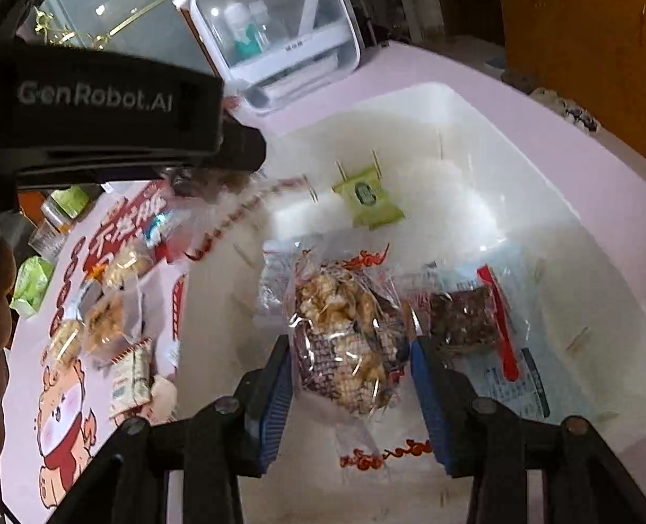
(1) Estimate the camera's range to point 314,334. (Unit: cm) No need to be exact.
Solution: It's about 11 centimeters away.
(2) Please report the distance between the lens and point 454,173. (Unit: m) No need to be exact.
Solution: 0.29 meters, roughly.
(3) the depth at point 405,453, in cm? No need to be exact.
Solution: Looks like 17 centimeters.
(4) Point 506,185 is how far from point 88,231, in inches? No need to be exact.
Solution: It comes to 30 inches.
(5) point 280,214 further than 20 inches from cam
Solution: no
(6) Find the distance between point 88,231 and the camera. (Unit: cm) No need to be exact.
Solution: The depth is 58 centimeters.
